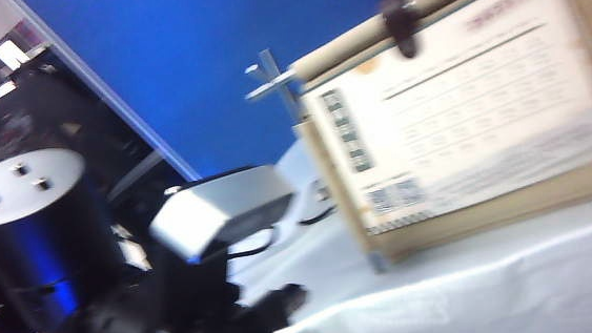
How wide should I open the fingers to get around the calendar at pixel (497, 109)? Tell me briefly. 4 inches, roughly.
What's the depth to the calendar at pixel (497, 109)? Tell me briefly. Estimated at 11 inches.
What's your best estimate of how long the calendar at pixel (497, 109) is? Tell me briefly. Approximately 7 inches.
